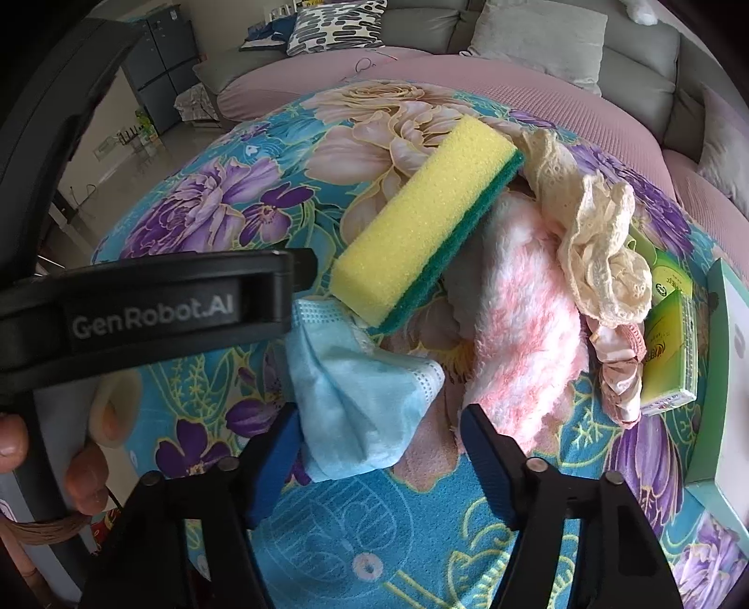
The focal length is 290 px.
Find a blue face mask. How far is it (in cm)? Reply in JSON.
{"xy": [363, 398], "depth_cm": 10.7}
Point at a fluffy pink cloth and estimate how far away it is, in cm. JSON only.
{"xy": [529, 339], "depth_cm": 10.8}
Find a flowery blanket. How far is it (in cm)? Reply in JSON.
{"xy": [412, 533], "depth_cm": 10.6}
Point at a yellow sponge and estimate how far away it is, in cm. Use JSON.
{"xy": [393, 263], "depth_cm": 9.2}
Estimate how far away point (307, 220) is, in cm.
20.1
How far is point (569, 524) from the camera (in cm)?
9.6
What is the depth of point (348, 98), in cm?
31.0
